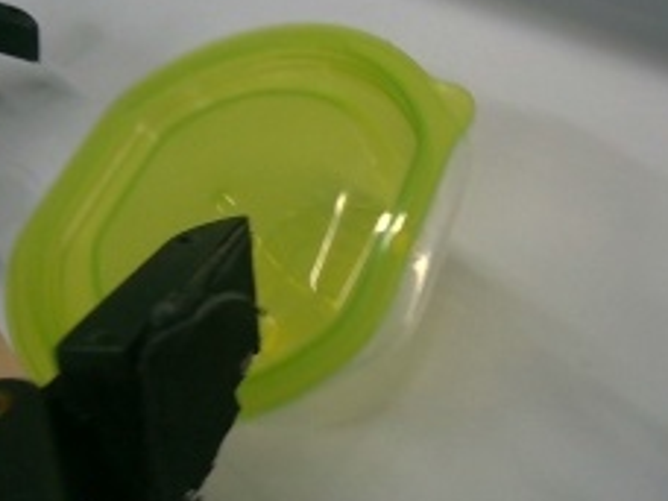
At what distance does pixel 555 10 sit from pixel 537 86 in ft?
0.118

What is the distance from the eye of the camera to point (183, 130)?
18.0 cm

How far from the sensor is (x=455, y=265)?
185 mm

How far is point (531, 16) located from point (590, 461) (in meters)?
0.155

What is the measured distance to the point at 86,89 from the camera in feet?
1.022

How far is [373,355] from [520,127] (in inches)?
3.41

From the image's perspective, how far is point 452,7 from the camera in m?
0.239

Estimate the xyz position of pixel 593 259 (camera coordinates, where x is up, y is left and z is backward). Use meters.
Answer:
(-0.003, -0.072, -0.168)

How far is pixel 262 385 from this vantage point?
124mm

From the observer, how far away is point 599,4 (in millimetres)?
210

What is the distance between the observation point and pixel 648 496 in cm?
13.7

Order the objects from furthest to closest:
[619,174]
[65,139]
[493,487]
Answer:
[65,139] → [619,174] → [493,487]

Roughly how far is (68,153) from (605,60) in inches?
8.80

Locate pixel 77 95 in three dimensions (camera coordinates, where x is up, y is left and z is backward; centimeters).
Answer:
(7.2, 11.6, -31.2)

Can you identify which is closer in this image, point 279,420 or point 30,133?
point 279,420

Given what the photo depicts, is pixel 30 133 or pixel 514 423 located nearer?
pixel 514 423

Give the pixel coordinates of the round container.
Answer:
(244, 197)

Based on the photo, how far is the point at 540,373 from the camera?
0.526ft
